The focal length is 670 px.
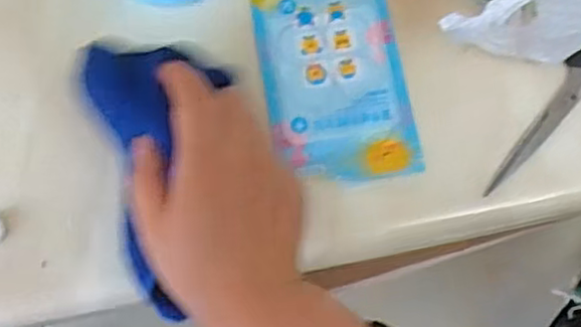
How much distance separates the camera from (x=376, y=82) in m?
0.424

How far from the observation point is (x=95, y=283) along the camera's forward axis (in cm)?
40.7

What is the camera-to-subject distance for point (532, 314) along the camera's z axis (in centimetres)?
78.9

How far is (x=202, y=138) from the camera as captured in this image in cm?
34.2

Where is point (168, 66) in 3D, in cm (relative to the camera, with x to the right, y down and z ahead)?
(-6.4, -5.1, 35.5)

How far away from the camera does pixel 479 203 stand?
404 millimetres

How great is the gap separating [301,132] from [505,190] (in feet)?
0.430

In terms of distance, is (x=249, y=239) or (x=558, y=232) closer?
(x=249, y=239)

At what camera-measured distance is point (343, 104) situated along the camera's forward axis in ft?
1.382

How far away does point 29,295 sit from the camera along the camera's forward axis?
40.2cm

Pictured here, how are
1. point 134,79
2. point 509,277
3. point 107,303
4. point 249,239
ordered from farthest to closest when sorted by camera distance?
point 509,277
point 107,303
point 134,79
point 249,239

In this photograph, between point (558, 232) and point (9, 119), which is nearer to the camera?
point (9, 119)

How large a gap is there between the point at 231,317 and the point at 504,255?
563 millimetres

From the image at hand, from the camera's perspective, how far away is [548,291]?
0.785 meters

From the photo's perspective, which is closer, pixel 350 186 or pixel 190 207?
pixel 190 207

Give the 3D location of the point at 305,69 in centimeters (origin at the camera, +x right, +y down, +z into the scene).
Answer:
(0.9, -6.0, 42.8)

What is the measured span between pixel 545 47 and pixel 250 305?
0.765ft

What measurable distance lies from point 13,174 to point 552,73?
1.117ft

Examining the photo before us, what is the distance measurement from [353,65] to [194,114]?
127 millimetres

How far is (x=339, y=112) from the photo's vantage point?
42.0 cm

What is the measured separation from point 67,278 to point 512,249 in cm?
56.4

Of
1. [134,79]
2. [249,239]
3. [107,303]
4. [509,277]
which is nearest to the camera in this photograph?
[249,239]

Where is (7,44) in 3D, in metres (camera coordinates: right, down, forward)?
(-0.184, -0.077, 0.447)
